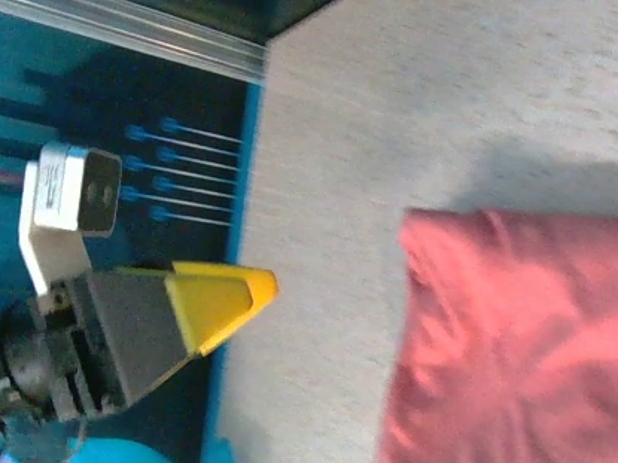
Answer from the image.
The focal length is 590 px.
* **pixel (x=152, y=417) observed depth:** 748 mm
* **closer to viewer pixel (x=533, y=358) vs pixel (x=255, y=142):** pixel (x=533, y=358)
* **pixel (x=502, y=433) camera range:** 275 mm
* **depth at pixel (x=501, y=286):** 279 mm
